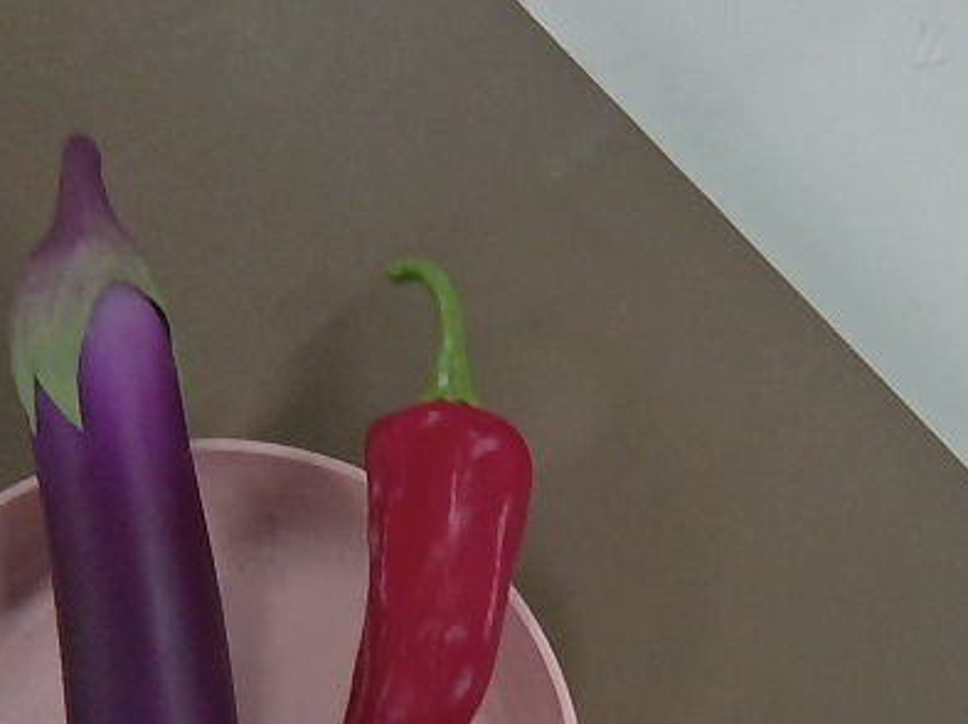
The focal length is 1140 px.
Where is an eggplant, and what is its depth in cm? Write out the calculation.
Pixel: (141, 631)
Endpoints: (58, 621), (220, 611)
Apparent size = √((220 − 58)² + (621 − 611)²) = 162 px
True size ≈ 3.7 cm
Distance from the camera = focal length × true size ÷ apparent size = 1140 × 3.7 ÷ 162 = 26.0 cm
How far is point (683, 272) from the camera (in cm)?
35.7
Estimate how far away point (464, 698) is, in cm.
28.3
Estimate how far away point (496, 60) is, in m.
0.366
